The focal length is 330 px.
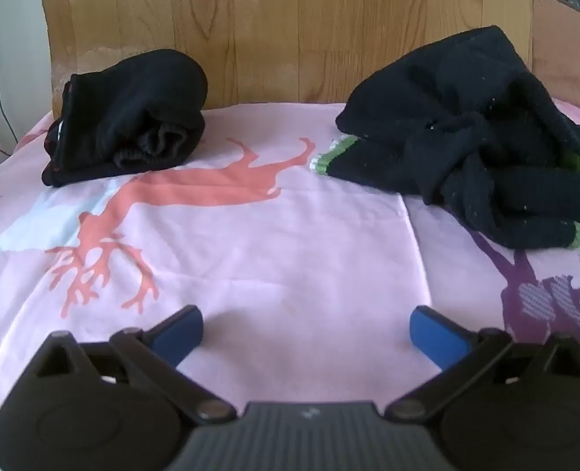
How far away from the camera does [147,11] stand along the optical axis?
34.5cm

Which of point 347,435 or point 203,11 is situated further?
point 203,11

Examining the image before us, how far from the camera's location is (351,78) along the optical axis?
0.403 metres

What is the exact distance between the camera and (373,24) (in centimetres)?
35.8

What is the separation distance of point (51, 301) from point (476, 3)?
0.585m

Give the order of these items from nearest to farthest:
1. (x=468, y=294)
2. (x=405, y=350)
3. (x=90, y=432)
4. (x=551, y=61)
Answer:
(x=90, y=432)
(x=405, y=350)
(x=468, y=294)
(x=551, y=61)

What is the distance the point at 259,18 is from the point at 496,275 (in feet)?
1.310

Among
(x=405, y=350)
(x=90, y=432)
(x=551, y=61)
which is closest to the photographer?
(x=90, y=432)

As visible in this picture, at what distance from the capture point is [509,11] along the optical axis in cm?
31.5

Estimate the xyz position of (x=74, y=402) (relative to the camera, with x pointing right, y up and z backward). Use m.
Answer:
(-0.048, -0.036, -0.054)

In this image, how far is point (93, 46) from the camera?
36.3 centimetres

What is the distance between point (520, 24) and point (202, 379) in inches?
22.51

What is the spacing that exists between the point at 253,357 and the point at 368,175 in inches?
6.42

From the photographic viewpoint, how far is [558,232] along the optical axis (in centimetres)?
17.9

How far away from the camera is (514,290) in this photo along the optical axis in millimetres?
166

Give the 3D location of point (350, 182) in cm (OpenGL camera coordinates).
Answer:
(4.8, 4.3, -26.1)

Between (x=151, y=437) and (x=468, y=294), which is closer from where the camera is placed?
(x=151, y=437)

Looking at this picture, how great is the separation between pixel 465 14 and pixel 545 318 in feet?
1.364

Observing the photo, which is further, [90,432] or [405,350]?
[405,350]

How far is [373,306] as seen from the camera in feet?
0.565

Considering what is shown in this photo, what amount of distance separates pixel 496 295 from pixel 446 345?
3.43 inches

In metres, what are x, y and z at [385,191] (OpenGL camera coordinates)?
(0.075, 0.034, -0.249)

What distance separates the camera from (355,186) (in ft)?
0.840
